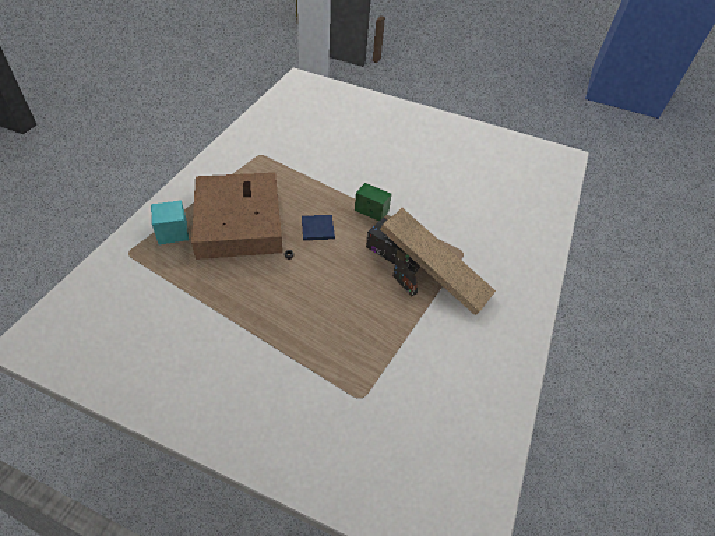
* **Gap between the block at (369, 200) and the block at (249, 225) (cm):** 15 cm
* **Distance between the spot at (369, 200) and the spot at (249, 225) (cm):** 24 cm
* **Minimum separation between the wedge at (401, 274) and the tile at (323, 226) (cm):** 14 cm
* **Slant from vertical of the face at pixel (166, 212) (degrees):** 90 deg
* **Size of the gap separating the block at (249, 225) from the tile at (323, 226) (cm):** 4 cm
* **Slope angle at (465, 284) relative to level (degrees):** 18 deg
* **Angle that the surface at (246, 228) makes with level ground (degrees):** 0 deg
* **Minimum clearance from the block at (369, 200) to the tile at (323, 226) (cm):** 5 cm
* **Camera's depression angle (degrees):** 49 deg
